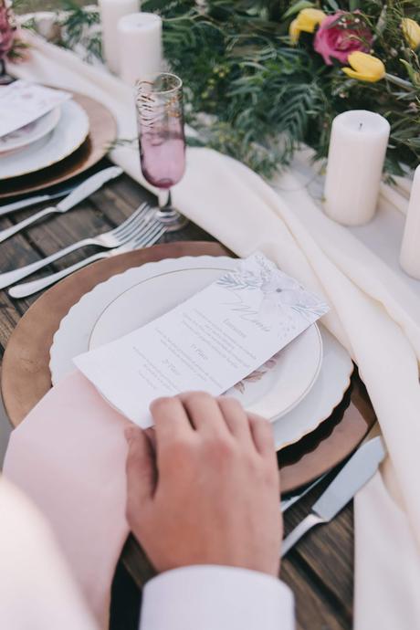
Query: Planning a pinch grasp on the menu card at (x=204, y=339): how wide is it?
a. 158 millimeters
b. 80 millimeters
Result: b.
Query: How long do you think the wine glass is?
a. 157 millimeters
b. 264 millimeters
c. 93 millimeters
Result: a.
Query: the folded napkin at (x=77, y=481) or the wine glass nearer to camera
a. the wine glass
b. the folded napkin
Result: b.
